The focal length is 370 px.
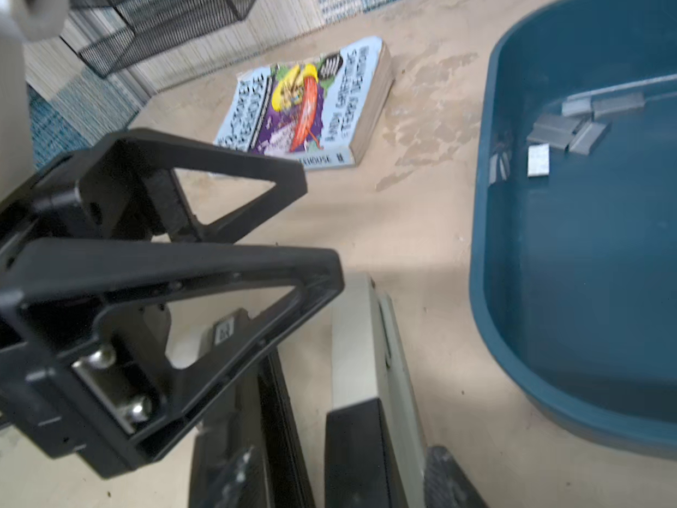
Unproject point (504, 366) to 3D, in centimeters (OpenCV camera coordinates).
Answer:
(5.6, 3.6, 12.4)

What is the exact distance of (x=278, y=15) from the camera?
612 mm

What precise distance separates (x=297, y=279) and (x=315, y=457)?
0.13 meters

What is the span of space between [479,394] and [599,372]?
0.176 ft

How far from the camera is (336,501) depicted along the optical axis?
0.410 ft

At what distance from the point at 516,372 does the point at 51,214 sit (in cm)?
15.9

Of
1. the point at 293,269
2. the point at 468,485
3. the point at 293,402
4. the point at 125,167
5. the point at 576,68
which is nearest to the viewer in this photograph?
the point at 468,485

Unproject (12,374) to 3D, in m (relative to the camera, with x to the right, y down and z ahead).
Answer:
(-0.083, 0.029, 0.094)

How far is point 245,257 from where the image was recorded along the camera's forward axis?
10.0 cm

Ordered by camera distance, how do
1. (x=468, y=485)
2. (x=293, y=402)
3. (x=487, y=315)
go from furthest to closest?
(x=293, y=402) > (x=487, y=315) > (x=468, y=485)

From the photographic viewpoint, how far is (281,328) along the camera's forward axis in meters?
0.12

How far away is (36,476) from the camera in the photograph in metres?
0.28

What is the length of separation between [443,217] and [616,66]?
0.15 m

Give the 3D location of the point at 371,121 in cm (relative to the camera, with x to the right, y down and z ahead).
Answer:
(3.2, -11.7, 35.1)

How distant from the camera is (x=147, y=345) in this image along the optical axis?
0.10 meters

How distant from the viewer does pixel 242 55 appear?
68.2 centimetres

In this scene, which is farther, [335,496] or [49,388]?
[335,496]

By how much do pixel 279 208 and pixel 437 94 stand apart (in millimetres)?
234

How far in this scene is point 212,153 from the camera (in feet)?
0.54

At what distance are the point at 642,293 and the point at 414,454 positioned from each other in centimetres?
13.2

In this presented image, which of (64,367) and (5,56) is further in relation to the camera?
(5,56)

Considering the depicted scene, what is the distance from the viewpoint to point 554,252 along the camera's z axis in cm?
20.7

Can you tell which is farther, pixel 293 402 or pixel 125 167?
pixel 293 402
